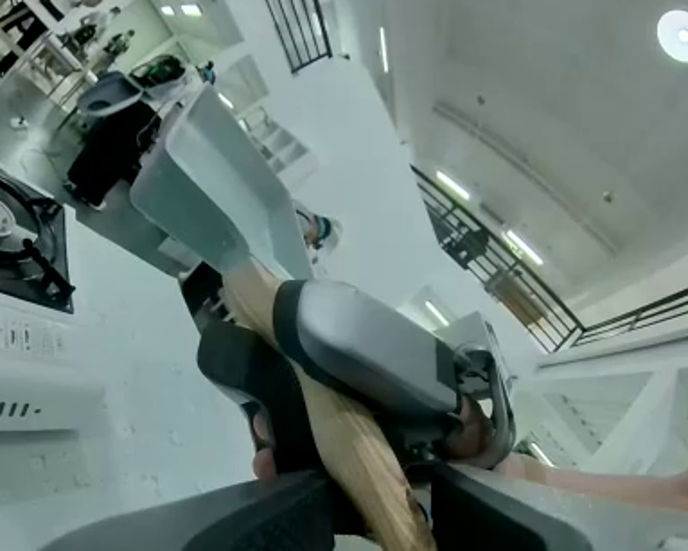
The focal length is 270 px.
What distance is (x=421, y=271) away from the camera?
102.43 inches

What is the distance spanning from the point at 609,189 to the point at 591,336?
2.953 meters

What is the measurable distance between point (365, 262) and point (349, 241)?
0.988ft

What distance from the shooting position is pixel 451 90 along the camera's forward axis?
18.333ft

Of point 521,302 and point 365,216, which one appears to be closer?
point 365,216

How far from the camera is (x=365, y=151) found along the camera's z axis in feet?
10.666

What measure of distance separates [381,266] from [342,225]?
64.0 centimetres

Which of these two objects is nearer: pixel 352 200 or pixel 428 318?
pixel 352 200

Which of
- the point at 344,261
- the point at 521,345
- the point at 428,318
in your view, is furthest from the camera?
the point at 428,318

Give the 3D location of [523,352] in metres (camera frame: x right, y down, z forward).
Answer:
(2.730, 1.102, 3.466)

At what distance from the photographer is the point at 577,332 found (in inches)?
128.30

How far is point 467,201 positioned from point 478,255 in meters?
3.236

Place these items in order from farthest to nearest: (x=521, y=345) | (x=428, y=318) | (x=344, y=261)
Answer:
1. (x=428, y=318)
2. (x=521, y=345)
3. (x=344, y=261)

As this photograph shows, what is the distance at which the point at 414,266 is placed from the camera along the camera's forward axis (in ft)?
8.635

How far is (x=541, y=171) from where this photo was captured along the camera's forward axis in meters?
4.902

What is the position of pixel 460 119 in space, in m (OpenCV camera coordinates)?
(2.633, -3.867, 5.935)

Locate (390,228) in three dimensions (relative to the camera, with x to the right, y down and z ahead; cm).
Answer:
(47.2, -49.1, 281.4)

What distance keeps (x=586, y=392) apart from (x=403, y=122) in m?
7.340

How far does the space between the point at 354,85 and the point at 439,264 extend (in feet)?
10.115

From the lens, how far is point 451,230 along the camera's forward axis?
4.666m

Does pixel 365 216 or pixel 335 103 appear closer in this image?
pixel 365 216

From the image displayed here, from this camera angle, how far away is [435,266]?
2594 millimetres

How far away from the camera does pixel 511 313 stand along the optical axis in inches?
147.96
